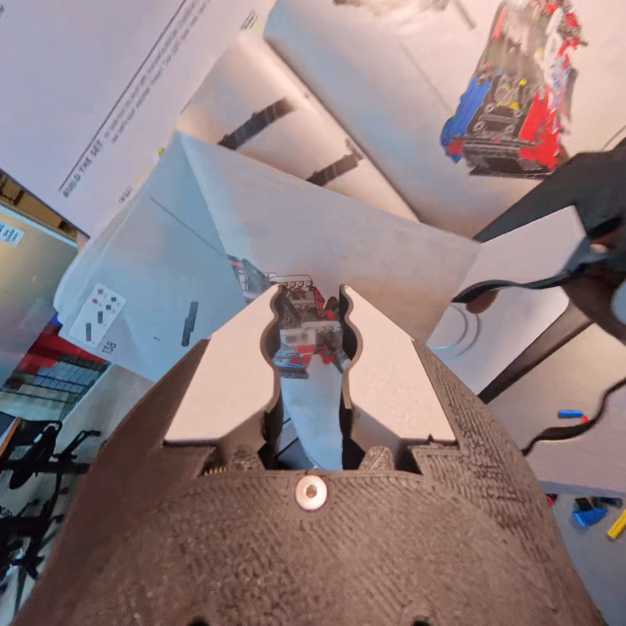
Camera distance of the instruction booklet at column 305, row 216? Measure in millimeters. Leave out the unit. 143
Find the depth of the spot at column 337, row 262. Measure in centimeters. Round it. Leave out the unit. 15
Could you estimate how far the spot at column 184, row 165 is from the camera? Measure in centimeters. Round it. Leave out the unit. 16
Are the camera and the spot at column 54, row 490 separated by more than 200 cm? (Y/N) Y.
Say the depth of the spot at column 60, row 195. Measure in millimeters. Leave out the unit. 176
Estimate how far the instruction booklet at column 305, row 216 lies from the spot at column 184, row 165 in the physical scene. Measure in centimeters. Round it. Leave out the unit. 8
